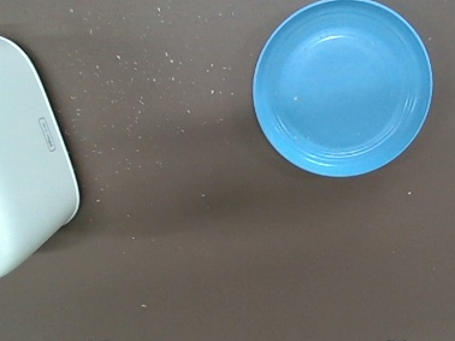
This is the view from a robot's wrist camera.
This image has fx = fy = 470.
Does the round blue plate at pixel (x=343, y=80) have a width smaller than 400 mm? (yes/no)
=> Yes
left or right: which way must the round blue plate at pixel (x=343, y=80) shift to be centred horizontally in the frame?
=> left
